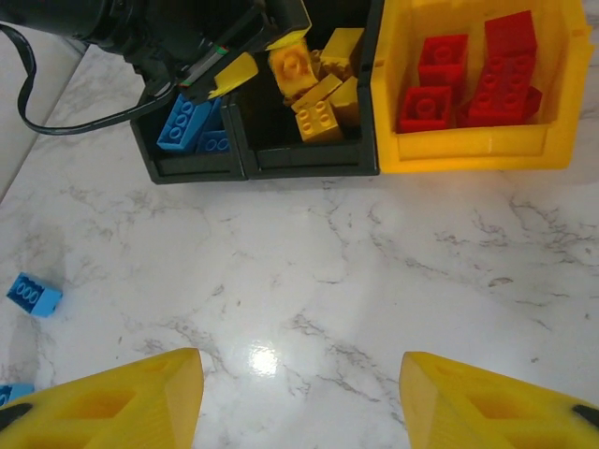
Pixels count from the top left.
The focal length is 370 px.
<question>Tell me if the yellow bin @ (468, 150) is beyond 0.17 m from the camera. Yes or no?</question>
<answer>yes</answer>
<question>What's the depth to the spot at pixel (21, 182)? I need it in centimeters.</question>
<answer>56.8 cm</answer>
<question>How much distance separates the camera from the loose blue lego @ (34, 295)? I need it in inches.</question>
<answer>15.9 in</answer>
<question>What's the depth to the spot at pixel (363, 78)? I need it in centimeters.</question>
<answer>25.9 cm</answer>
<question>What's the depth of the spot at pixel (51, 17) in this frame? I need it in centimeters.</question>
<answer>15.0 cm</answer>
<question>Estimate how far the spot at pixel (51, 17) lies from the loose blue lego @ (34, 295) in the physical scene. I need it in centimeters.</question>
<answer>35.7 cm</answer>
